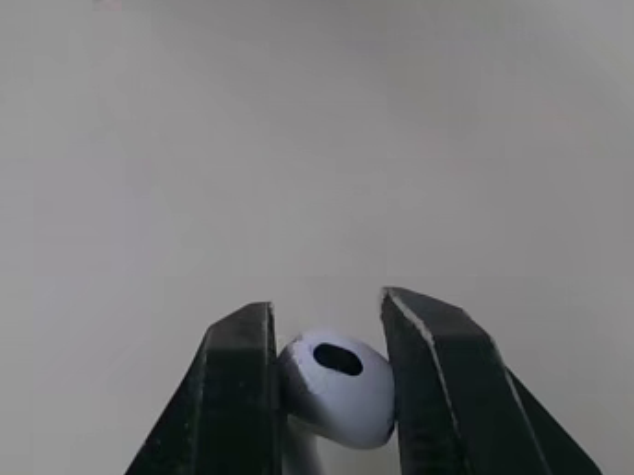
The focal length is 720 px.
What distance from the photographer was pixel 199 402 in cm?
7.2

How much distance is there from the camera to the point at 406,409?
0.276 ft

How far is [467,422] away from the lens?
68mm

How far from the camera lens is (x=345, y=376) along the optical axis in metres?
0.088

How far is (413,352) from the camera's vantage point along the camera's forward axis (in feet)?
0.272

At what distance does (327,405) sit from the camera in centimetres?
8.6

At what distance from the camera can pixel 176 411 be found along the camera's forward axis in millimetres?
72

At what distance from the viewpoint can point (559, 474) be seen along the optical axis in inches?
2.63
